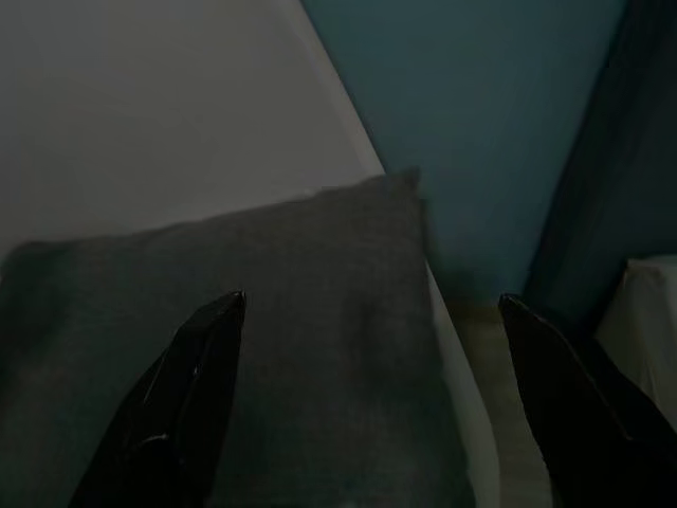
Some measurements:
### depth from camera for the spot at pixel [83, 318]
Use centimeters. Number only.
33

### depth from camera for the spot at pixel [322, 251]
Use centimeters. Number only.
33

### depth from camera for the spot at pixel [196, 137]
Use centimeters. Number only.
38

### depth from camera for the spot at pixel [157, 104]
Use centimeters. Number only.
36

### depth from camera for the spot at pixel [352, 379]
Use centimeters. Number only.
29

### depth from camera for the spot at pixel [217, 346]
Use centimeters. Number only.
9

